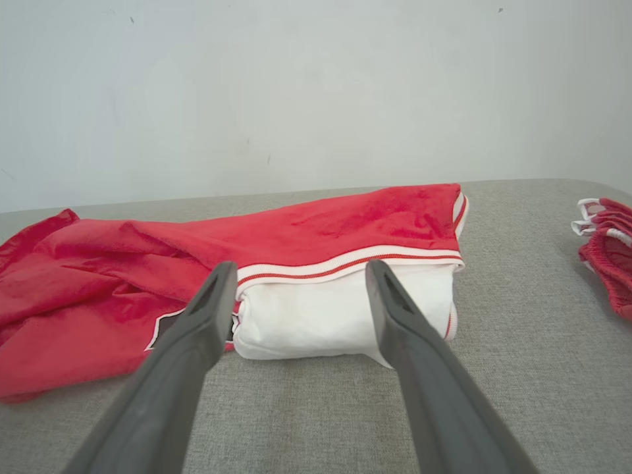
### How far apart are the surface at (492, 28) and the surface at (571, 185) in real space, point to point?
27.2 centimeters

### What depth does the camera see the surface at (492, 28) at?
50.6 centimeters

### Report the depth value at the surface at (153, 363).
7.0 centimeters

